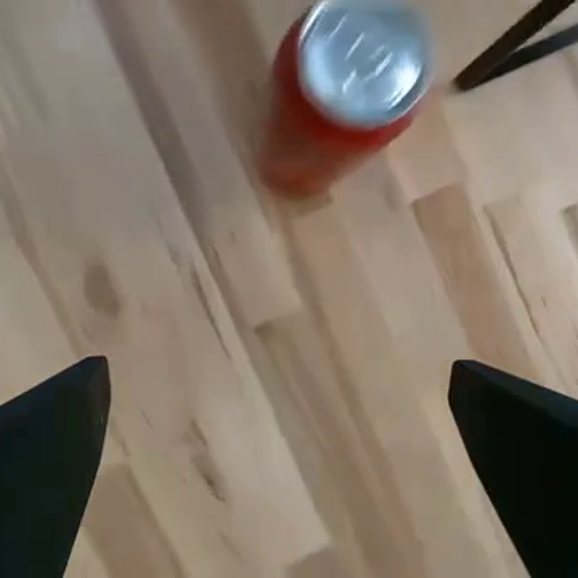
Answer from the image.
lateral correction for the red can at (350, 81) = right
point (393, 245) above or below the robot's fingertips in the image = above
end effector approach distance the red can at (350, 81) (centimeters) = 12.0
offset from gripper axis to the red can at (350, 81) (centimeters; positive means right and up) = [3.0, 6.0]
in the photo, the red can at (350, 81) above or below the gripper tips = above
